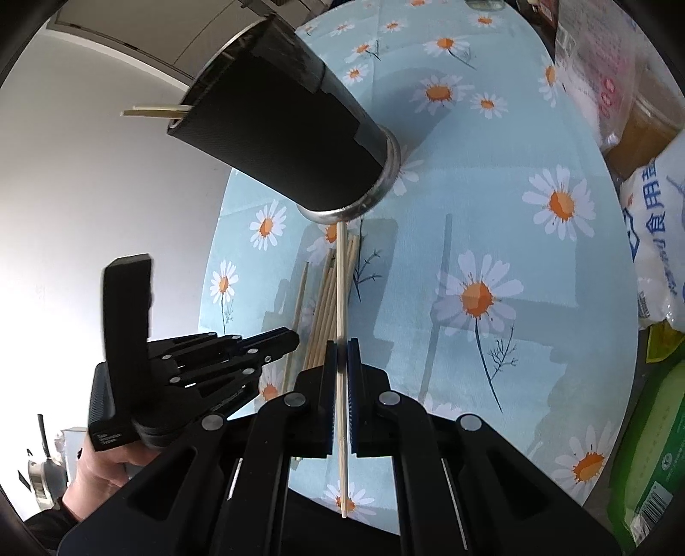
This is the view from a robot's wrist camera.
Between pixel (319, 371) and pixel (354, 198), what's closest to the camera? pixel (319, 371)
depth from camera for pixel (394, 144) 21.2 centimetres
Could you estimate how far pixel (301, 210) is from the camera? 25.9 centimetres
how far away is pixel (298, 123) from the camera in this shot 13.5 centimetres
